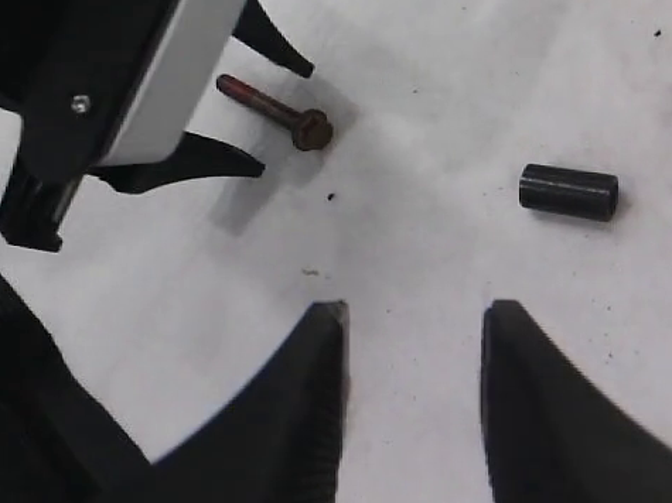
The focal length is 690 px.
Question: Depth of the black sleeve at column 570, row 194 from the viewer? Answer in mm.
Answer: 256 mm

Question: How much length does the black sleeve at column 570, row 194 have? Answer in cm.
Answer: 3.6 cm

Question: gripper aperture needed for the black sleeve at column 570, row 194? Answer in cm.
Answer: 1.7 cm

